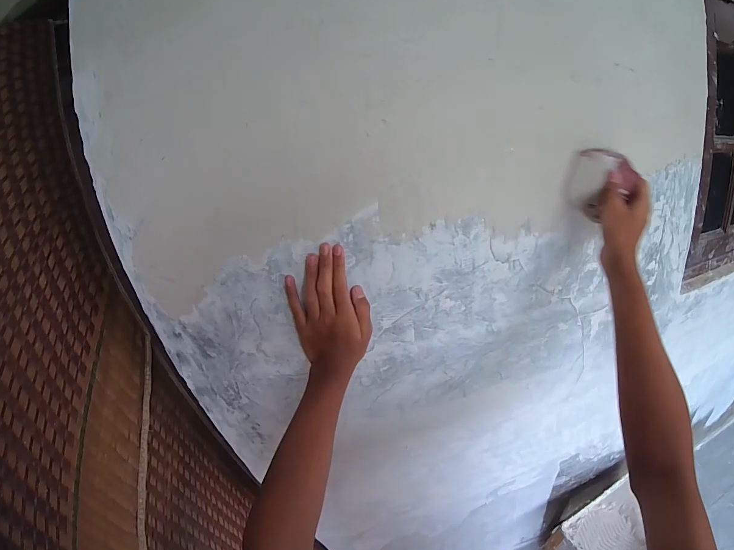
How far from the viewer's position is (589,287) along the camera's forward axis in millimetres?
524

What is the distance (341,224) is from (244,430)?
39.7 centimetres

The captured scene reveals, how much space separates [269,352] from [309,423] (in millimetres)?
126

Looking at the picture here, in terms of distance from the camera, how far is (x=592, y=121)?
39.0 centimetres

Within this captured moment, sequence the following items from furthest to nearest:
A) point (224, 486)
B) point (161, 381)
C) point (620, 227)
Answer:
point (224, 486) → point (161, 381) → point (620, 227)

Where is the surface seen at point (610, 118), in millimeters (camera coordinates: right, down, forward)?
(315, -213, 389)

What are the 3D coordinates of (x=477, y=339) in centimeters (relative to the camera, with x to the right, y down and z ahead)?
(16.4, 9.7, 53.6)

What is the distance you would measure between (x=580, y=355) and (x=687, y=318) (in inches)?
13.06

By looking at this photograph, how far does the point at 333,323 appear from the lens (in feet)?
1.488

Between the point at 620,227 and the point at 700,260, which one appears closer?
the point at 620,227

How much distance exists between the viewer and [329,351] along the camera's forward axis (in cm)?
46.0

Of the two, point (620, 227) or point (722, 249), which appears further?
point (722, 249)

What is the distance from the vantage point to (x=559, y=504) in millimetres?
985

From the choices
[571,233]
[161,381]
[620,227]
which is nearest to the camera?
[620,227]

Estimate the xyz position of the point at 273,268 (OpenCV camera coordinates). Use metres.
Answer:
(-0.114, -0.008, 0.443)

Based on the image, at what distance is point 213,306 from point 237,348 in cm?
7.3

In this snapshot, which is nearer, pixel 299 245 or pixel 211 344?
pixel 299 245

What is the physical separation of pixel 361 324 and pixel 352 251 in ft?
0.305

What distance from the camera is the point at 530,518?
0.969 metres

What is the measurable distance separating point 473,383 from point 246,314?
373mm

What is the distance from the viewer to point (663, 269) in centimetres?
52.9

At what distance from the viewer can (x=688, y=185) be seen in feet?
1.488

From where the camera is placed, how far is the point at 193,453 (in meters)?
0.563
